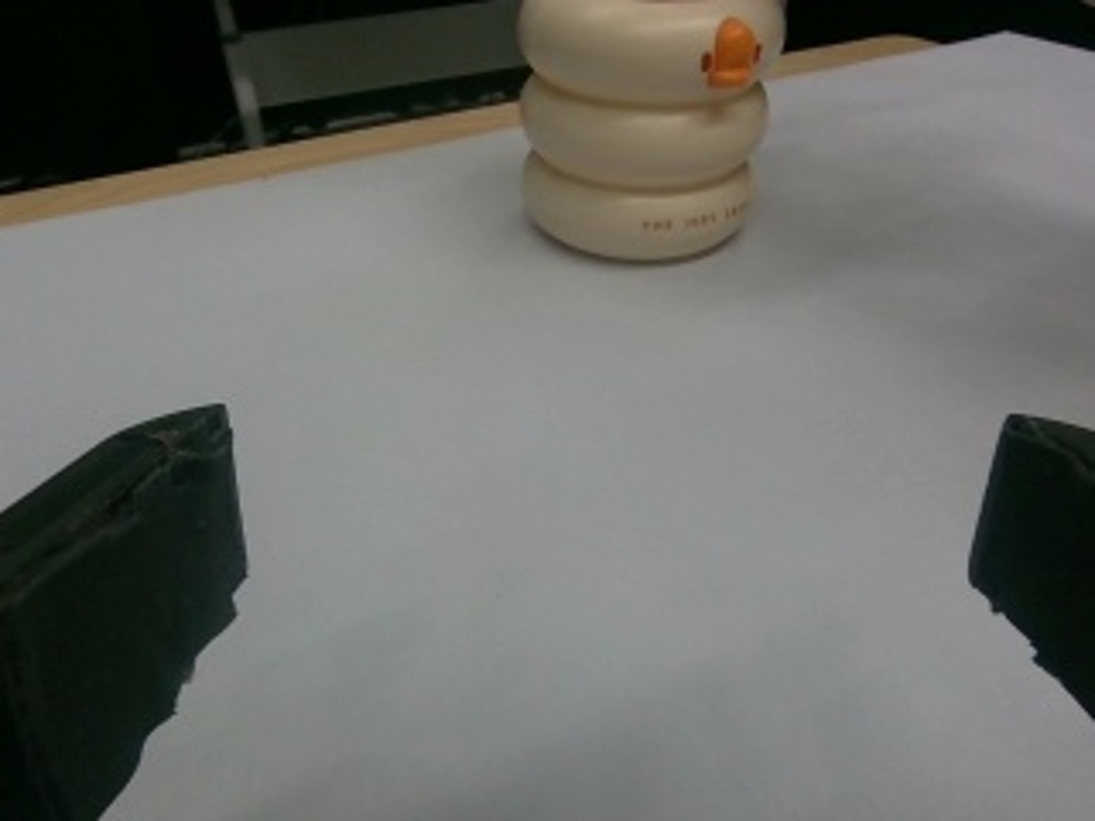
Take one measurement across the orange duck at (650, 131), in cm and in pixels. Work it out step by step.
Real size ≈ 9.5 cm
Edges: (525, 131), (764, 131)
Apparent size = 764 − 525 = 239 px
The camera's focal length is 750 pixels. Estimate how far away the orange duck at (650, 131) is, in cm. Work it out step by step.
Distance from the camera = focal length × real size / apparent size = 750 × 9.5 / 239 = 29.8 cm
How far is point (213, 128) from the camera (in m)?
1.62
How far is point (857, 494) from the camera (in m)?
0.21
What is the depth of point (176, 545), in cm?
7.4
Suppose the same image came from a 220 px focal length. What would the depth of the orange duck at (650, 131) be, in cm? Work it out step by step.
Distance from the camera = focal length × real size / apparent size = 220 × 9.5 / 239 = 8.7 cm
